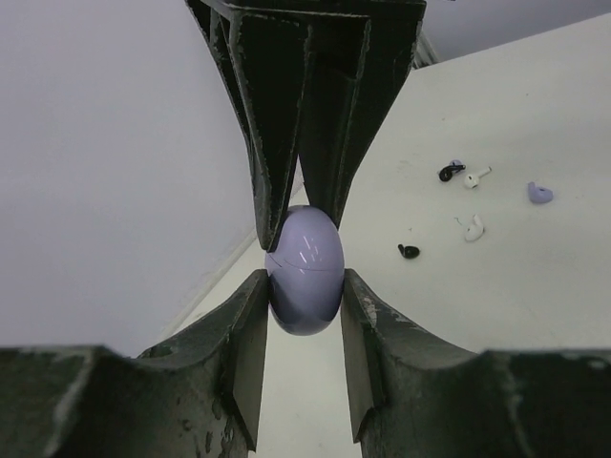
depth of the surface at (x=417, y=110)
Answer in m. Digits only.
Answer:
0.64
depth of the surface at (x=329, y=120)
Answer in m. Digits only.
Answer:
0.12
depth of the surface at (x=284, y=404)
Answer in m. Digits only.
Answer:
0.38
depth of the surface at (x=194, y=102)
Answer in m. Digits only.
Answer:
0.62
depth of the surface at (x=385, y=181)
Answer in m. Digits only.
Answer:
0.55
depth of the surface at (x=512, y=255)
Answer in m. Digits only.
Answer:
0.33
